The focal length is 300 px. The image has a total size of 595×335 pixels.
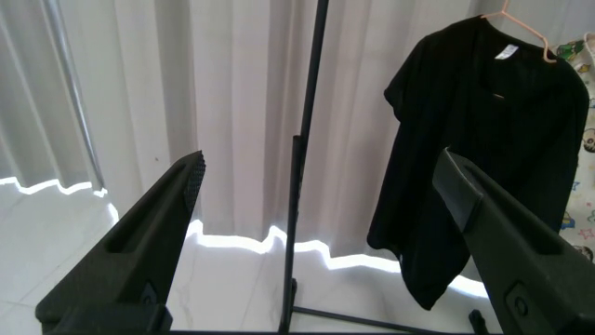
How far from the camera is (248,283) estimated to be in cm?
122.9

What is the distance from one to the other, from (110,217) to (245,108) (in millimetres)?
875

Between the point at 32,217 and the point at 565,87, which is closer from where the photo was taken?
the point at 565,87

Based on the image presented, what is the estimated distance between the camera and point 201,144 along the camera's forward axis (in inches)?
50.78

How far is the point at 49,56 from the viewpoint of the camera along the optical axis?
1240 mm

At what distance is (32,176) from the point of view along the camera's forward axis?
5.189 feet

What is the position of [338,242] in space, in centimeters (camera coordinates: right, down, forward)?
(19.7, 33.7, 141.0)

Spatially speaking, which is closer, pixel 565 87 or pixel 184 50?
pixel 565 87

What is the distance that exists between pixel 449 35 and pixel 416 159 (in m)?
0.29

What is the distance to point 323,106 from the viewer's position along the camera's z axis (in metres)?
1.19

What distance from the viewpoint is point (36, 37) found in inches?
47.18

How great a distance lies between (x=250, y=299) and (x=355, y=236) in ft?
1.84

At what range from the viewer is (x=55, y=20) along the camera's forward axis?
3.785 feet

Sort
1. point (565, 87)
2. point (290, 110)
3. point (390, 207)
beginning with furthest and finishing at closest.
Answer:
point (290, 110) → point (390, 207) → point (565, 87)

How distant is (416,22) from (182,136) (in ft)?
3.34

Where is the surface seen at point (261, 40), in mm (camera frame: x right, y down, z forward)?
(-122, -455, 1057)

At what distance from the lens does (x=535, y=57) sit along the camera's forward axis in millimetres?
487

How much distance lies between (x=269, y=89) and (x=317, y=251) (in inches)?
29.75

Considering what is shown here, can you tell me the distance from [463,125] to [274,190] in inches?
36.57

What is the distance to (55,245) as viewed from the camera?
1275 millimetres

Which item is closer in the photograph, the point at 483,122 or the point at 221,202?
the point at 483,122

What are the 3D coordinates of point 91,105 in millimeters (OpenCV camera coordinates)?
(-884, -279, 1287)

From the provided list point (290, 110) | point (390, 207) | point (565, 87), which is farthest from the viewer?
point (290, 110)
